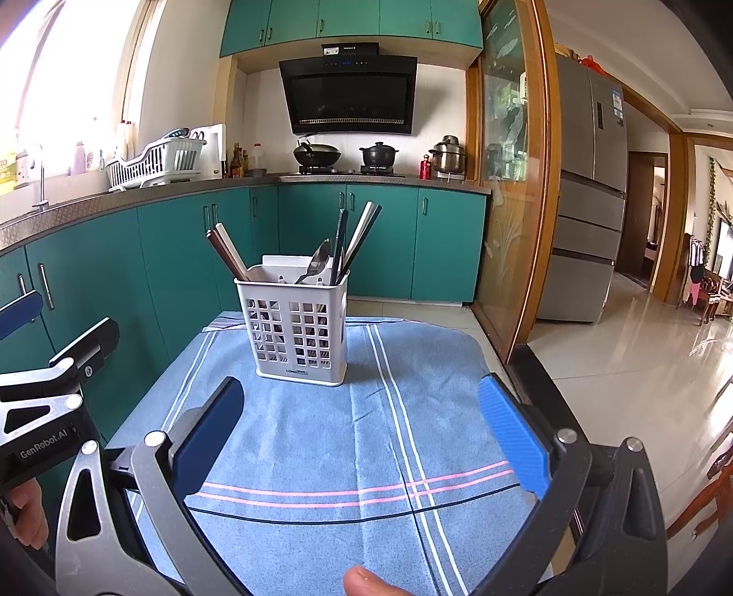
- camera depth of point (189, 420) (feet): 0.2
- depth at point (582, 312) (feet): 5.2
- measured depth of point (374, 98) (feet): 5.3
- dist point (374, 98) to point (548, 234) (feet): 4.7
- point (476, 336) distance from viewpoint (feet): 4.9
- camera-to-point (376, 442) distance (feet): 1.0
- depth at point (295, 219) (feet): 5.5
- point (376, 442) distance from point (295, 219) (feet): 5.1
